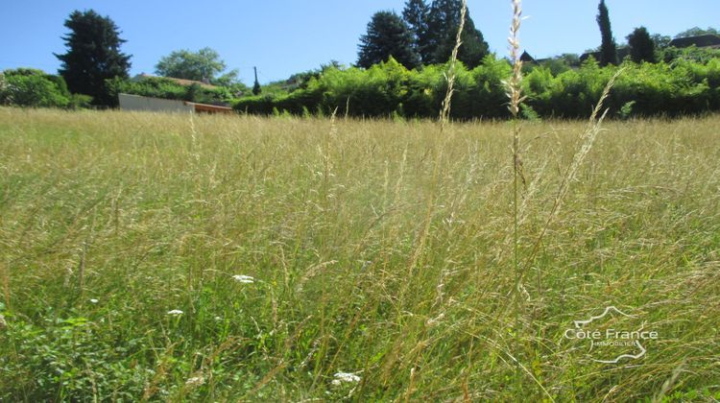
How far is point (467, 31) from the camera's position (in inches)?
1172

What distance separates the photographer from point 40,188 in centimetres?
239

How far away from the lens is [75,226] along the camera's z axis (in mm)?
1769

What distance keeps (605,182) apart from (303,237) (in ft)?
6.15

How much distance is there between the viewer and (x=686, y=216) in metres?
1.93

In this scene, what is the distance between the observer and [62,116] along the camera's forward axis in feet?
29.7

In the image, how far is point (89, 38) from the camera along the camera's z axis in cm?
4034

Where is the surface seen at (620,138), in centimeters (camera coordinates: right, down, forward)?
(287, -69, 490)

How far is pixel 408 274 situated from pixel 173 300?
0.82m

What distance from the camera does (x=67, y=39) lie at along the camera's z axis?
4003 cm

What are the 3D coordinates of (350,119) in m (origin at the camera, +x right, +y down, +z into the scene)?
(-0.18, -1.62, 8.82)

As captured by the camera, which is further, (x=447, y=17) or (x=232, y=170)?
(x=447, y=17)

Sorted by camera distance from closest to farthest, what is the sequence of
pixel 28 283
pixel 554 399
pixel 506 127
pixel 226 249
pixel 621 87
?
1. pixel 554 399
2. pixel 28 283
3. pixel 226 249
4. pixel 506 127
5. pixel 621 87

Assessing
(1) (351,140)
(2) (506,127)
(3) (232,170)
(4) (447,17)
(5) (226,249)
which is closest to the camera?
(5) (226,249)

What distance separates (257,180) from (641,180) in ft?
7.96

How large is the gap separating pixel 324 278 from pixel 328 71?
15352 millimetres

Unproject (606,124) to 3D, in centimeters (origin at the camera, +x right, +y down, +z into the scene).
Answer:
(427, -134, 772)

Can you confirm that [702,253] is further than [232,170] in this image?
No

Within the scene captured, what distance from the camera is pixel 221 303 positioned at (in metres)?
1.58

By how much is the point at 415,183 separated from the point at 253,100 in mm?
18876

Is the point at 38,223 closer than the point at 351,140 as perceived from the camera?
Yes

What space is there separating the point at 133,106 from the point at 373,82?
16724 mm

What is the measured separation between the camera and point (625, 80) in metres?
11.4
